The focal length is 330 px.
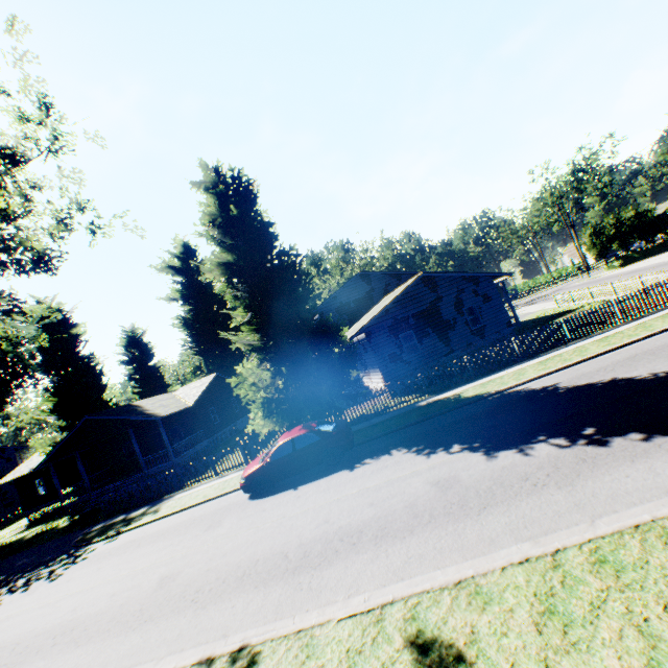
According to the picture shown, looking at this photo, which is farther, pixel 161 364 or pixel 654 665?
pixel 161 364

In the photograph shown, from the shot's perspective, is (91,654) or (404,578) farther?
(91,654)

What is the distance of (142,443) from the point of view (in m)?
30.9

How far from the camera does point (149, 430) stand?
30766 millimetres

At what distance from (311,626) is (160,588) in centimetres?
587

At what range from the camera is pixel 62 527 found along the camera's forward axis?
2278 centimetres

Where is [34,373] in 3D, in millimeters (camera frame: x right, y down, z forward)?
(-28118, 3680, 31406)

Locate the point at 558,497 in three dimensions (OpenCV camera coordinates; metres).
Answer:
(4.17, 3.03, 6.19)

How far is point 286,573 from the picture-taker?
23.8 feet

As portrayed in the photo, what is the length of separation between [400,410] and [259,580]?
419 inches

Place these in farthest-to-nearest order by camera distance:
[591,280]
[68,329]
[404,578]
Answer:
[591,280], [68,329], [404,578]

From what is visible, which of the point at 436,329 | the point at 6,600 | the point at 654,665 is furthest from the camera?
the point at 436,329

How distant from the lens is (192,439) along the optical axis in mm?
28234

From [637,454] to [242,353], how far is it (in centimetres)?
4088

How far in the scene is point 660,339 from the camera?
12125mm

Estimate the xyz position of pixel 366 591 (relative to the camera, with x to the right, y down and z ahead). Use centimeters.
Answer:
(57, 448, 582)

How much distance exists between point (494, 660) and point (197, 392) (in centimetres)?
3128

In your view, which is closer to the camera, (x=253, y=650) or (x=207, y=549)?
(x=253, y=650)

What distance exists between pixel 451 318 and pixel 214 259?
15.1 metres

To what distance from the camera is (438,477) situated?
8.69 metres

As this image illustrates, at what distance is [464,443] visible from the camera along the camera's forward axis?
10117mm

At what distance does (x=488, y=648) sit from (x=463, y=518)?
9.28 feet

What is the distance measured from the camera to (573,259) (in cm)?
7888
